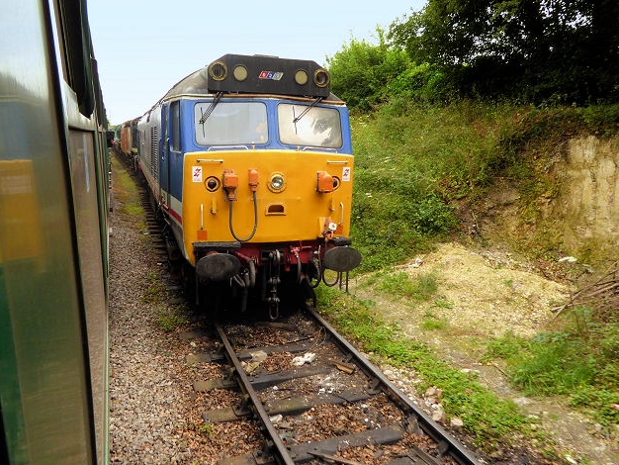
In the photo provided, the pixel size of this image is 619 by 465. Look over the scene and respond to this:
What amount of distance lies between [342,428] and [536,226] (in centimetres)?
684

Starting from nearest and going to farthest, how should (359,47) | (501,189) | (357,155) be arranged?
(501,189) < (357,155) < (359,47)

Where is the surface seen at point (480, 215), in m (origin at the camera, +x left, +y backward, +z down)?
(-3.57, -9.97, -0.36)

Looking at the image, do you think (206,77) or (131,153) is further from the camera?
(131,153)

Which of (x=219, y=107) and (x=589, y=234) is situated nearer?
(x=219, y=107)

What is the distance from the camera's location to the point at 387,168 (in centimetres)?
1219

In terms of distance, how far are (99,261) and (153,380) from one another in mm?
2088

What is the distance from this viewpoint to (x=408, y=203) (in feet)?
33.7

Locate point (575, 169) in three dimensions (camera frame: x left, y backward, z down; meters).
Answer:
(-5.24, -9.35, -1.23)

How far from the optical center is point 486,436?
14.2ft

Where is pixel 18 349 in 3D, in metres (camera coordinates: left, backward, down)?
(0.46, -0.76, 0.19)

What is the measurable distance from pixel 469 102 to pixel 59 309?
13778mm

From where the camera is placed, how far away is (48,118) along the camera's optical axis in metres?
1.17

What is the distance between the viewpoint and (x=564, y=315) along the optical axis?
6.67 meters

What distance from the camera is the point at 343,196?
6.46 m

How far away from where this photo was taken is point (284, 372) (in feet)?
17.7

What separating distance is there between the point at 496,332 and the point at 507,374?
3.59 ft

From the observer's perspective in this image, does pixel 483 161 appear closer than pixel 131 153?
Yes

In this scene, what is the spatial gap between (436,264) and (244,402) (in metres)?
5.01

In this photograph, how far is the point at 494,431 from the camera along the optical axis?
4352mm

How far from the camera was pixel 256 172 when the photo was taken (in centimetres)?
580

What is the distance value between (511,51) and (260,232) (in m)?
11.0

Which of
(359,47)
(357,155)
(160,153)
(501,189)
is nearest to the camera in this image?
(160,153)
